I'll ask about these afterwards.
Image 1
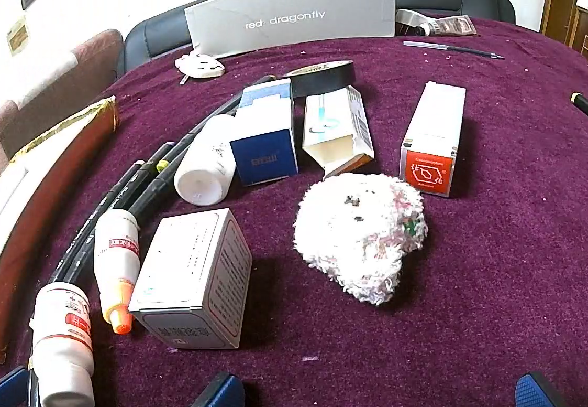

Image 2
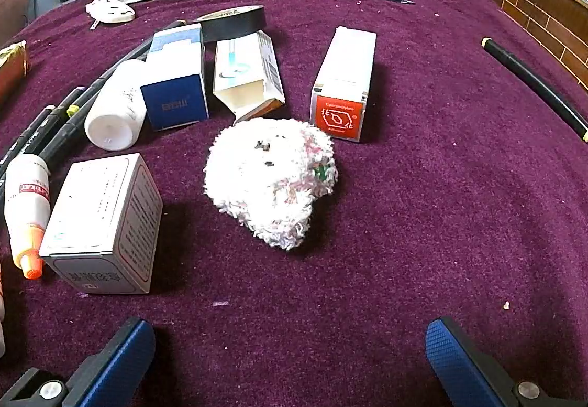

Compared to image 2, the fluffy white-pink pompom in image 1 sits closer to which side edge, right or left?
right
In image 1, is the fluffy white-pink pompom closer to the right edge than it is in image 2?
yes
